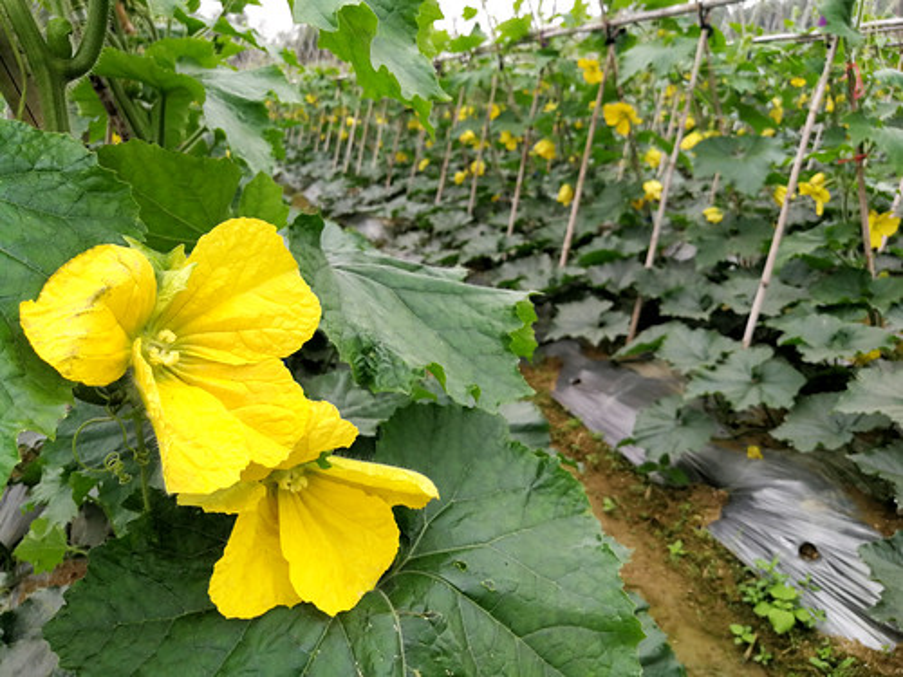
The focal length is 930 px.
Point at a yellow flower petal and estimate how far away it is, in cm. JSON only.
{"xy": [242, 296], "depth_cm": 31.3}
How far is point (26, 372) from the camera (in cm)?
28.6
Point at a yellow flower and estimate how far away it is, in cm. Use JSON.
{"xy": [190, 345], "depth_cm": 31.5}
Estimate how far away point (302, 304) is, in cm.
31.4
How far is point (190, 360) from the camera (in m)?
0.314
